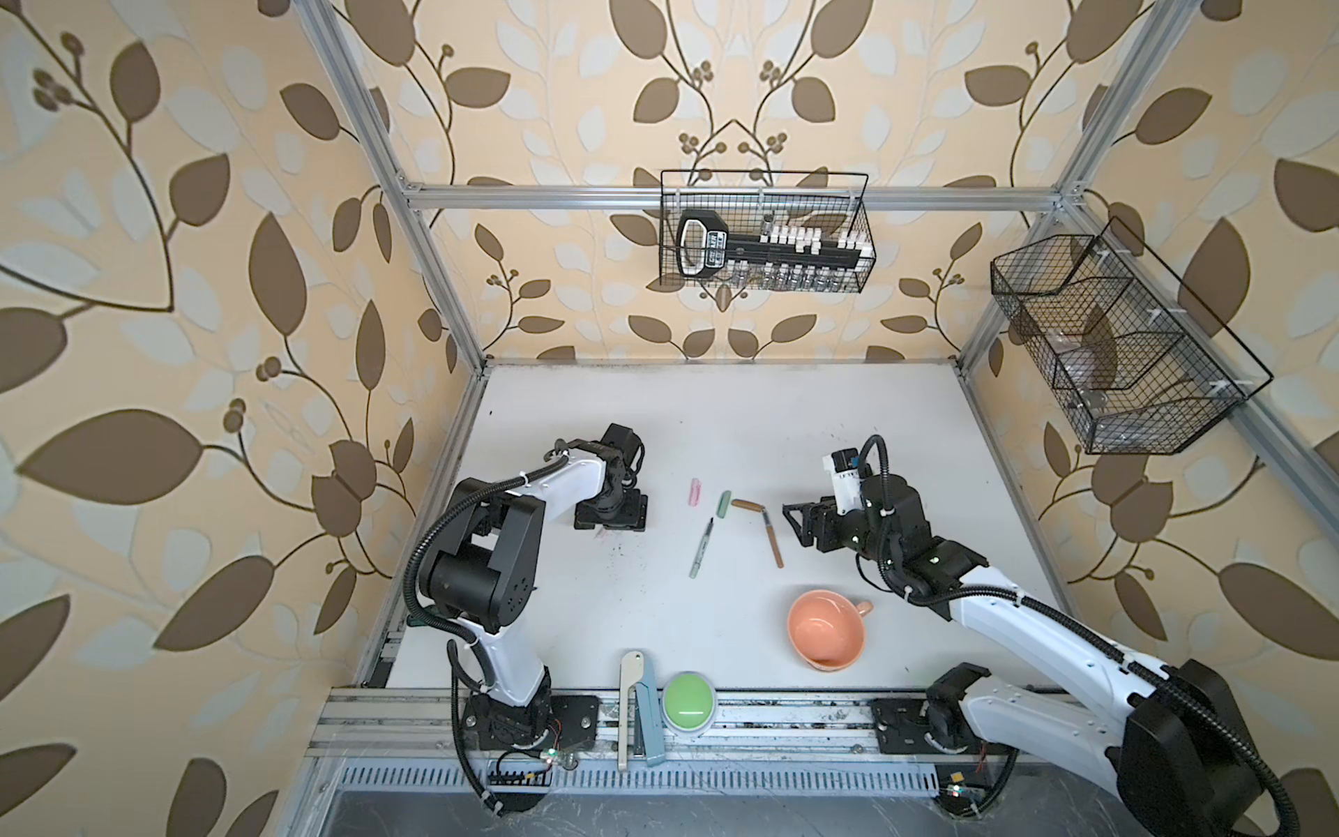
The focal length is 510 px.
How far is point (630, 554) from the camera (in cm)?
92.7
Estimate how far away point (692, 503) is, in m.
0.983
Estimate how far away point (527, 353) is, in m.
1.250
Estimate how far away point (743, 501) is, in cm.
99.0
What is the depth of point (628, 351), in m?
1.243
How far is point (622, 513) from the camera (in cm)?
85.1
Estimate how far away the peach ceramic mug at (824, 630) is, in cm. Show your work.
Real span ≈ 12.0 cm
Edge pixels: (785, 621), (864, 640)
Span in the image = √((864 - 785)² + (640 - 621)²) = 81 px
Depth = focal length × real span / span in the image = 510 × 12.0 / 81 = 75.6 cm
